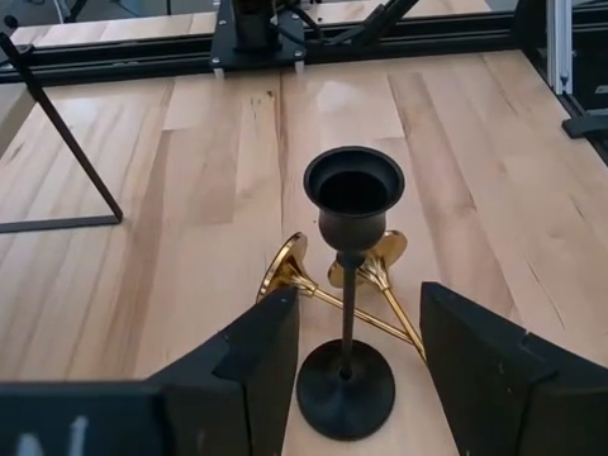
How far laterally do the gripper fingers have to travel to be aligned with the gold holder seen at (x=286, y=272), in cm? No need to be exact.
left: 4 cm

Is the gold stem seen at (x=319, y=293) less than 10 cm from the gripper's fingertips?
no

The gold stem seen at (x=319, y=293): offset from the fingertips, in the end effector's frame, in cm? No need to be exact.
left: 1 cm, down: 9 cm, forward: 17 cm

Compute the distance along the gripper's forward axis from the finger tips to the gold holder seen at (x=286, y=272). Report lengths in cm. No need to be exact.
~17 cm

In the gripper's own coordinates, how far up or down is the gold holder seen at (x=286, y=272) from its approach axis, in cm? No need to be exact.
down: 7 cm

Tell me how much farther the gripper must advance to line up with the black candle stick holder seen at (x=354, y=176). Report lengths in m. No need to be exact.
~0.04 m

